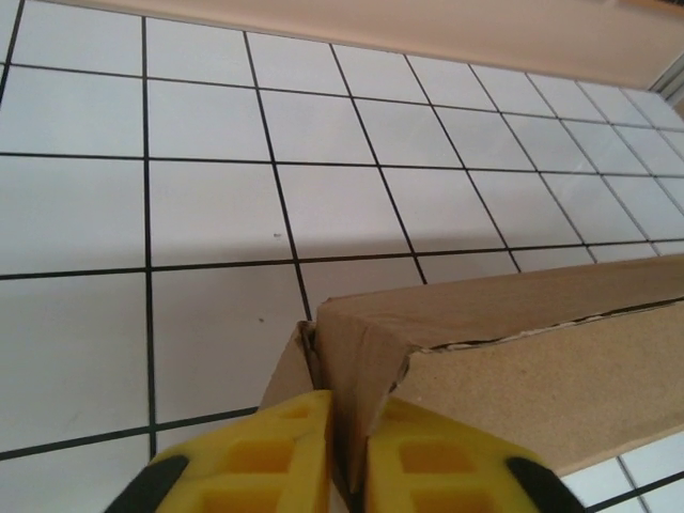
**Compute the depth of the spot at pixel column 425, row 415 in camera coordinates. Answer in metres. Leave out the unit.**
0.079

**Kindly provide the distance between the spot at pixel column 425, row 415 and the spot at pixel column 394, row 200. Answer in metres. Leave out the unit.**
0.311

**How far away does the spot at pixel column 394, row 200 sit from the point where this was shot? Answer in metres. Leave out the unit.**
0.377

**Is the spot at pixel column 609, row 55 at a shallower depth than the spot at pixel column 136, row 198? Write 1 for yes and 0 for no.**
0

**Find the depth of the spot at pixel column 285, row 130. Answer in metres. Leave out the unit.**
0.386

